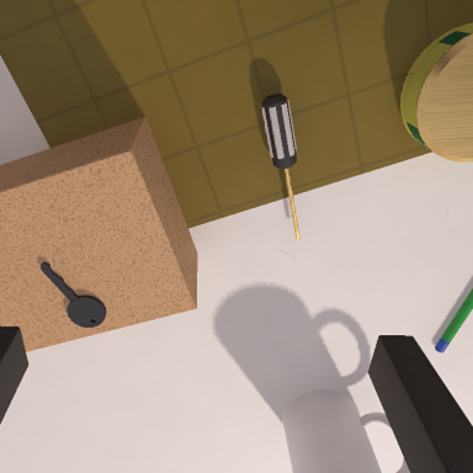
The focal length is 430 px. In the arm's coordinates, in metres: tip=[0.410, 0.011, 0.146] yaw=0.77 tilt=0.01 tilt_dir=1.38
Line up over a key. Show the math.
Key: at (78, 304)
Spot straight below the gripper: (199, 131)
Error right in the image ≈ -0.081 m
Error up in the image ≈ -0.100 m
Image right, in the arm's axes = (cos(yaw), sin(yaw)) = (cos(0.77), sin(0.77)) = (0.718, 0.696)
Image up, in the arm's axes = (-sin(yaw), cos(yaw)) = (-0.696, 0.718)
Move = error right * image right + error up * image up = -0.081 * (0.718, 0.696) + (-0.100) * (-0.696, 0.718) = (0.011, -0.128) m
Goal = tip + move = (0.410, 0.011) + (0.011, -0.128) = (0.421, -0.117) m
Length of the move = sqrt(0.011^2 + (-0.128)^2) = 0.128 m
Lined up already (within 0.02 m)? 0.128 >= 0.02, so no
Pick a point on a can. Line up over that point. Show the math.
Can: at (463, 92)
Spot straight below the gripper: (199, 131)
Error right in the image ≈ 0.164 m
Error up in the image ≈ 0.036 m
Image right, in the arm's axes = (cos(yaw), sin(yaw)) = (cos(0.77), sin(0.77)) = (0.718, 0.696)
Image up, in the arm's axes = (-sin(yaw), cos(yaw)) = (-0.696, 0.718)
Move = error right * image right + error up * image up = 0.164 * (0.718, 0.696) + 0.036 * (-0.696, 0.718) = (0.093, 0.140) m
Goal = tip + move = (0.410, 0.011) + (0.093, 0.140) = (0.503, 0.151) m
Length of the move = sqrt(0.093^2 + 0.140^2) = 0.168 m
Lined up already (within 0.02 m)? 0.168 >= 0.02, so no
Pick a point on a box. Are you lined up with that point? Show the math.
Box: at (53, 218)
Spot straight below the gripper: (199, 131)
Error right in the image ≈ -0.089 m
Error up in the image ≈ -0.035 m
Image right, in the arm's axes = (cos(yaw), sin(yaw)) = (cos(0.77), sin(0.77)) = (0.718, 0.696)
Image up, in the arm's axes = (-sin(yaw), cos(yaw)) = (-0.696, 0.718)
Move = error right * image right + error up * image up = -0.089 * (0.718, 0.696) + (-0.035) * (-0.696, 0.718) = (-0.040, -0.087) m
Goal = tip + move = (0.410, 0.011) + (-0.040, -0.087) = (0.370, -0.076) m
Length of the move = sqrt((-0.040)^2 + (-0.087)^2) = 0.096 m
Lined up (within 0.02 m)? 0.096 >= 0.02, so no
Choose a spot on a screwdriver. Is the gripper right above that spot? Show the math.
Screwdriver: at (281, 141)
Spot straight below the gripper: (199, 131)
Error right in the image ≈ 0.057 m
Error up in the image ≈ -0.001 m
Image right, in the arm's axes = (cos(yaw), sin(yaw)) = (cos(0.77), sin(0.77)) = (0.718, 0.696)
Image up, in the arm's axes = (-sin(yaw), cos(yaw)) = (-0.696, 0.718)
Move = error right * image right + error up * image up = 0.057 * (0.718, 0.696) + (-0.001) * (-0.696, 0.718) = (0.042, 0.039) m
Goal = tip + move = (0.410, 0.011) + (0.042, 0.039) = (0.452, 0.050) m
Length of the move = sqrt(0.042^2 + 0.039^2) = 0.057 m
Lined up (within 0.02 m)? 0.057 >= 0.02, so no
